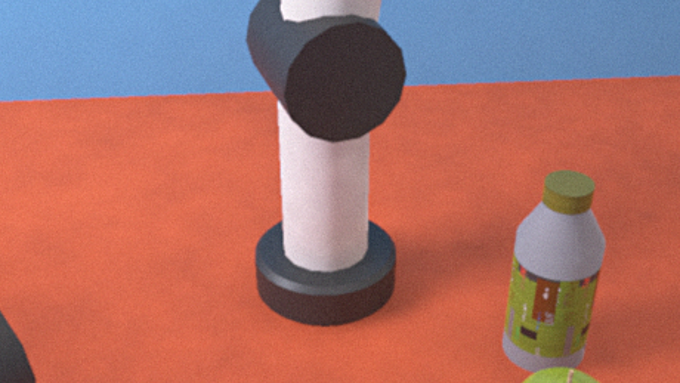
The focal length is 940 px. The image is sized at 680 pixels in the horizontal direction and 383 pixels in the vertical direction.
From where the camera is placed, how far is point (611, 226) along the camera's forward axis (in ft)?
2.46

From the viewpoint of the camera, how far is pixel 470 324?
2.125 ft

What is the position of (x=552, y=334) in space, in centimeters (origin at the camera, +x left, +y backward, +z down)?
(-13.4, -58.7, 9.1)

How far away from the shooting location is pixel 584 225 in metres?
0.56

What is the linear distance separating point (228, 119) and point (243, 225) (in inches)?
7.20

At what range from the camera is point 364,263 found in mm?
649

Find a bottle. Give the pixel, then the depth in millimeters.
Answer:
(555,277), 563 millimeters

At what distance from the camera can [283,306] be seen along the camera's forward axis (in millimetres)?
643

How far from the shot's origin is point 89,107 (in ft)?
3.03

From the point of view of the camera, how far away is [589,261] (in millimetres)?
559

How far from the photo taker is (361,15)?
55.1cm

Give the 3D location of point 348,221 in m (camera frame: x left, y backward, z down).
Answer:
(-0.006, -0.625, 0.020)
